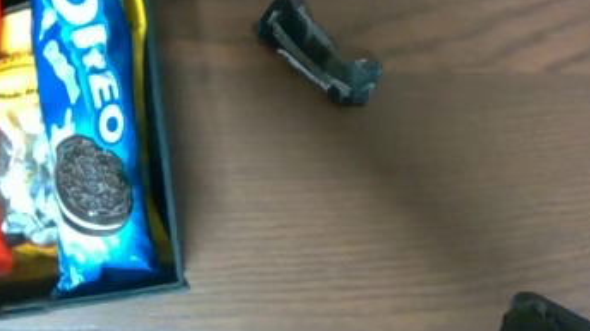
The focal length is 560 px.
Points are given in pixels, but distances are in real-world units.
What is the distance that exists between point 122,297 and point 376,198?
0.576ft

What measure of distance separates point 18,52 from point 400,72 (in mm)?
233

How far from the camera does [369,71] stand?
34.1 cm

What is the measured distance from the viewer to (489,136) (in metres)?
0.379

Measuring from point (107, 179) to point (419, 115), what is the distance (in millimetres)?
212

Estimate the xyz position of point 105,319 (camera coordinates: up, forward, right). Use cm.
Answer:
(-8.7, 30.6, -10.6)

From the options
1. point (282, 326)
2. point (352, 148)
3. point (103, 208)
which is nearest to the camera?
point (103, 208)

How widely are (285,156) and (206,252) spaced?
7.5 centimetres

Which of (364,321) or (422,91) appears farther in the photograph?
(422,91)

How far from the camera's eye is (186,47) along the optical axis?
1.111 ft

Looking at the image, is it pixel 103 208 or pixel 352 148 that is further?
pixel 352 148

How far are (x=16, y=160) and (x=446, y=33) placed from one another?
281 millimetres

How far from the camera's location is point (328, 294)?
33.8cm

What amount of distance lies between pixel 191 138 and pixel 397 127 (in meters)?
0.131

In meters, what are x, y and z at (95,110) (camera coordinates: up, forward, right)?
(0.024, 0.236, -0.088)

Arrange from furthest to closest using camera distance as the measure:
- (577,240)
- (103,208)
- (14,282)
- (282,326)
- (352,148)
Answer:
1. (577,240)
2. (352,148)
3. (282,326)
4. (14,282)
5. (103,208)

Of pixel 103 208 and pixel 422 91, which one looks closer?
pixel 103 208

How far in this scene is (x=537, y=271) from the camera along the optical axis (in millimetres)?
372

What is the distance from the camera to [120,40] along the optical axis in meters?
0.249

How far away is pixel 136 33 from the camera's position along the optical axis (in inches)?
10.64

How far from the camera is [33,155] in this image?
0.261m

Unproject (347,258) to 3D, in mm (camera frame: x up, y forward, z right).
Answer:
(-55, 344, 30)

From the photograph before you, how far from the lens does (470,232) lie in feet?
1.200
